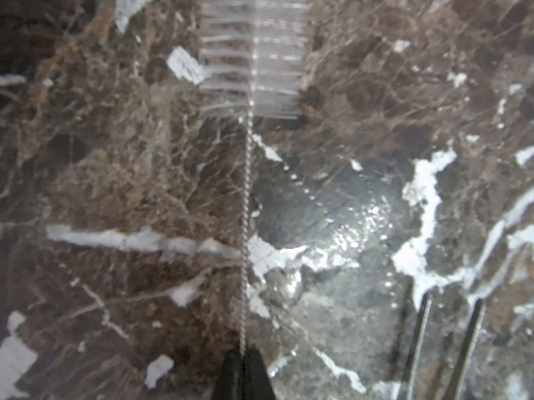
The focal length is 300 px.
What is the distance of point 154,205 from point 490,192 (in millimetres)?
108

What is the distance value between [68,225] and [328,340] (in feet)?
0.29

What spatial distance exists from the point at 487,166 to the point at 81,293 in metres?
0.13

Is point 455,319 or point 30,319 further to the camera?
point 455,319

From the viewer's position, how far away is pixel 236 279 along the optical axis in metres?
0.09

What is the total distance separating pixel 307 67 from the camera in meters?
0.09

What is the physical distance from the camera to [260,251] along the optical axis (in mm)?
94

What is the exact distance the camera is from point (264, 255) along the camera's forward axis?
94 millimetres

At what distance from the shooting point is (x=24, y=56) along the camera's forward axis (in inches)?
2.83

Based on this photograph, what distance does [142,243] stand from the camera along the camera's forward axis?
86 mm

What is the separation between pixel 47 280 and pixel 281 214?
71 mm

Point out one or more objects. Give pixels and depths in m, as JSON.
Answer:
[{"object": "white-bristled tube brush", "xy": [252, 26], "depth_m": 0.082}, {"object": "brown marble table", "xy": [7, 158], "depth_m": 0.075}]

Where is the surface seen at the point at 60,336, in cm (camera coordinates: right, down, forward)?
(-6.2, 3.8, 8.6)

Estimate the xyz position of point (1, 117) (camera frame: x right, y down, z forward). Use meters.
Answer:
(-0.070, -0.020, 0.073)

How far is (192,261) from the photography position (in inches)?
3.54

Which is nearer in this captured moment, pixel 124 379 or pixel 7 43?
pixel 7 43

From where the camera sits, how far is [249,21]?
82 millimetres
